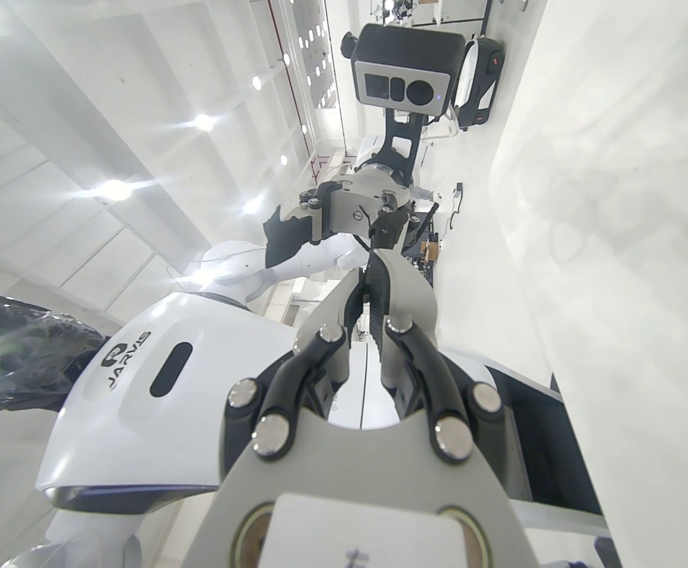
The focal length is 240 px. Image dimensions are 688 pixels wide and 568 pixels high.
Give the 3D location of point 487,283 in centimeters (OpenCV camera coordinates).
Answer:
(120.5, 17.7, 234.6)

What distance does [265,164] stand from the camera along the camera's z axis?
5.880m

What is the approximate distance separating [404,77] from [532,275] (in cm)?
29.2

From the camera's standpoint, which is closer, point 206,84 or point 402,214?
point 402,214

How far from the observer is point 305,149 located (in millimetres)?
7167

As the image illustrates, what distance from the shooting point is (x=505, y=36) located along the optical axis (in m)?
2.159

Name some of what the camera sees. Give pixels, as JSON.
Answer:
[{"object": "zip tie", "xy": [370, 248]}]

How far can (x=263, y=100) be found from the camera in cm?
552.7

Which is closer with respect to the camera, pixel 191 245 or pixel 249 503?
pixel 249 503

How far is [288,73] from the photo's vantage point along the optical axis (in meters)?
6.020

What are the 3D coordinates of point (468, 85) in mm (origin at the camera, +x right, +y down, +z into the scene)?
(1006, -1748, 2320)

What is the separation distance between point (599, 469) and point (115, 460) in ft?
1.624

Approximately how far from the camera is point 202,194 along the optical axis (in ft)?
15.501

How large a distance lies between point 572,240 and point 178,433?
50.6 cm

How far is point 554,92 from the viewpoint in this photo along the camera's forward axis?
29.0cm

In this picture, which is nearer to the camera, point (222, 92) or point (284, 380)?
point (284, 380)

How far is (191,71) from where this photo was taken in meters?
4.151

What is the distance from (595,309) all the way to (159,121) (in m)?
5.713
